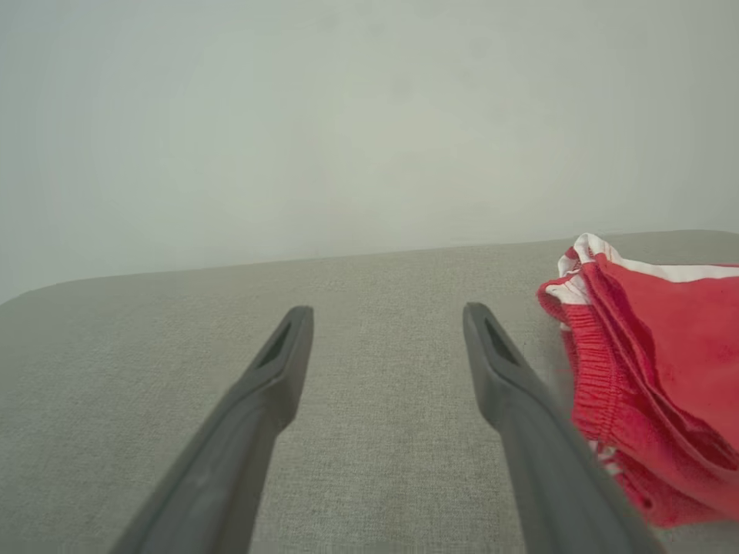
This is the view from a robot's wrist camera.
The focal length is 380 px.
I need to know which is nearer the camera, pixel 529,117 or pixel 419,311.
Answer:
Pixel 419,311, by the look of it.
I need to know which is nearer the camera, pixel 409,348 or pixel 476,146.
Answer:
Pixel 409,348 is in front.
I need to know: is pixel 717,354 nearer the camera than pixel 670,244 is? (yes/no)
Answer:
Yes.
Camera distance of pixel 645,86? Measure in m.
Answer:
Around 0.483 meters.
